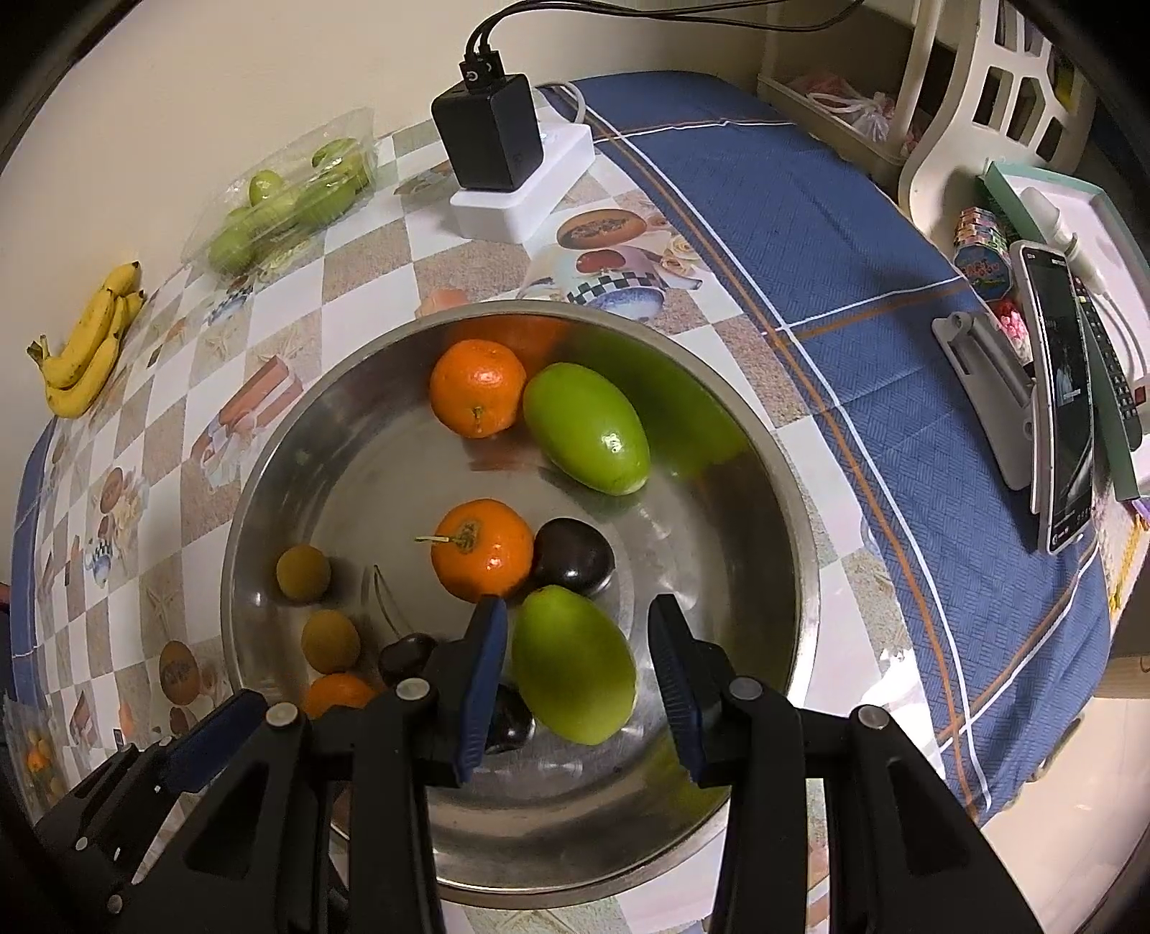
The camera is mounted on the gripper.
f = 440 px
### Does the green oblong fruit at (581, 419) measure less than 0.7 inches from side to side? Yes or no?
No

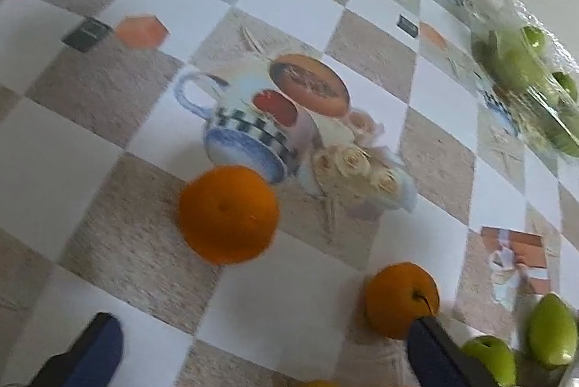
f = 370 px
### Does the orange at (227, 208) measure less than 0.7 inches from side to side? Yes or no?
No

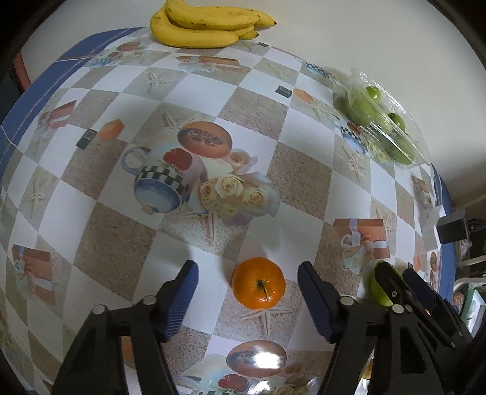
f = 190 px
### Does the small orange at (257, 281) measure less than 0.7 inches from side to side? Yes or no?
No

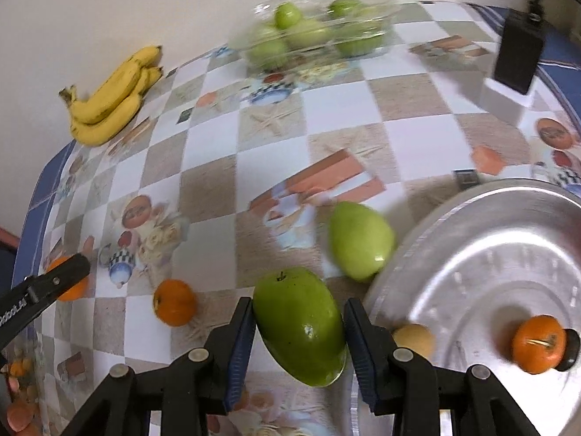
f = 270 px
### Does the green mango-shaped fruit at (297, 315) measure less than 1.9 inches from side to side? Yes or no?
Yes

